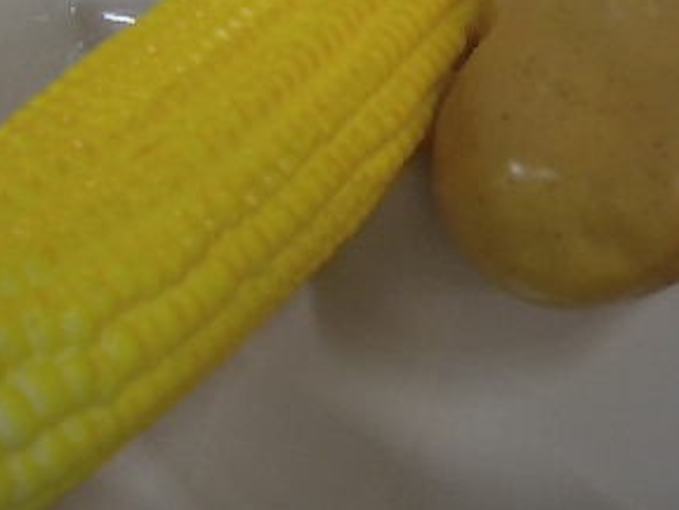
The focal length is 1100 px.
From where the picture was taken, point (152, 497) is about 20 cm away.
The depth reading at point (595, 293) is 19 cm.
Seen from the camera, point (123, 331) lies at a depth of 16 cm.
